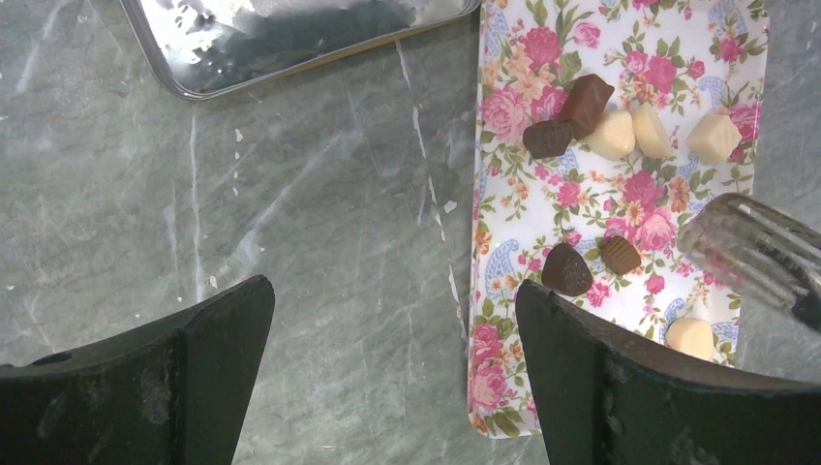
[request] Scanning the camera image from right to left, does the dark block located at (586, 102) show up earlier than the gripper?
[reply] yes
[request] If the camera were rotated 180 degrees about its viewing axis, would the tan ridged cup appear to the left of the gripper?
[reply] yes
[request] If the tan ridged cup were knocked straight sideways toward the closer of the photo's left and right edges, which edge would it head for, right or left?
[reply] right
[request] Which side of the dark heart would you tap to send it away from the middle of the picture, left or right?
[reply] left
